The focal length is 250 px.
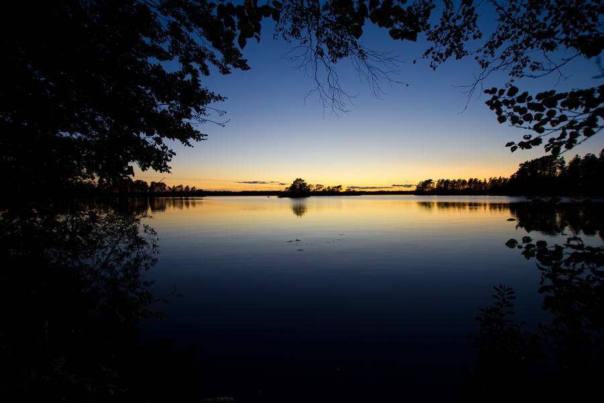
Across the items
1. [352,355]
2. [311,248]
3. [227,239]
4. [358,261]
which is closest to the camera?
[352,355]

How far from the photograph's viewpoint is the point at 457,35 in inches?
272

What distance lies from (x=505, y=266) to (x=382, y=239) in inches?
405

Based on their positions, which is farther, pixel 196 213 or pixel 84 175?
pixel 196 213

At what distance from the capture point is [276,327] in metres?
9.12

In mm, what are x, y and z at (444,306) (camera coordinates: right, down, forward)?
(5865, 4306, 10383)

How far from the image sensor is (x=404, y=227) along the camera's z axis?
3203 cm

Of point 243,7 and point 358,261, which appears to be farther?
point 358,261

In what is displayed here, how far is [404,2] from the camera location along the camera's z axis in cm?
392

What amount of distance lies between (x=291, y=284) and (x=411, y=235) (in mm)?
18166

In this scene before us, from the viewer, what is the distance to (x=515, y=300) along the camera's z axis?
1093cm

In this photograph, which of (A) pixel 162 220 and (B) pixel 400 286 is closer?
(B) pixel 400 286

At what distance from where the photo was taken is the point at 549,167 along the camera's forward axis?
180 inches

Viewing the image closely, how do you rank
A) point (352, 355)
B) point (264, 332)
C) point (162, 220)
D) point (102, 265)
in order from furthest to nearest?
point (162, 220), point (102, 265), point (264, 332), point (352, 355)

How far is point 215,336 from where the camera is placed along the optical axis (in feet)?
28.6

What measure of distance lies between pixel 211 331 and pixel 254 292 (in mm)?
3468

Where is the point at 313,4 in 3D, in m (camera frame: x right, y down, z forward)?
(0.26, -4.34, 5.55)

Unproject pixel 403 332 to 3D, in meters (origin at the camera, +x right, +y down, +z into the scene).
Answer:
(3.48, 4.51, 8.70)

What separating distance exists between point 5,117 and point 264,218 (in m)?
38.4

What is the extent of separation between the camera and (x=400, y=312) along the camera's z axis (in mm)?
9984

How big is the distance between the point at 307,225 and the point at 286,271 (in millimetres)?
19882

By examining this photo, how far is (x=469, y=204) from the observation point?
251 feet

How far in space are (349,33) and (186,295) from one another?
12287mm
